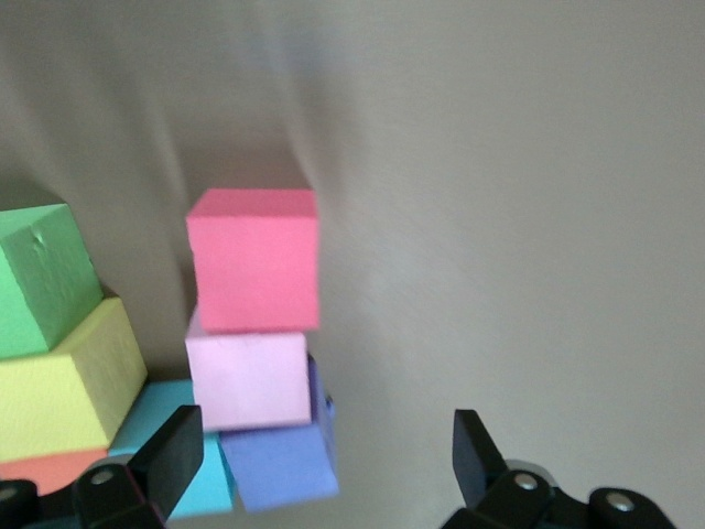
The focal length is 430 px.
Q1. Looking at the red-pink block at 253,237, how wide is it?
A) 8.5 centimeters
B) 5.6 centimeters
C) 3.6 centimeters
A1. B)

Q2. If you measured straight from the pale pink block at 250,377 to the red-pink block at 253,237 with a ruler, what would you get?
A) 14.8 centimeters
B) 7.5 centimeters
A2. B)

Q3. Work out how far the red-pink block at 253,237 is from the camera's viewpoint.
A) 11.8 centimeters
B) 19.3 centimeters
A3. B)

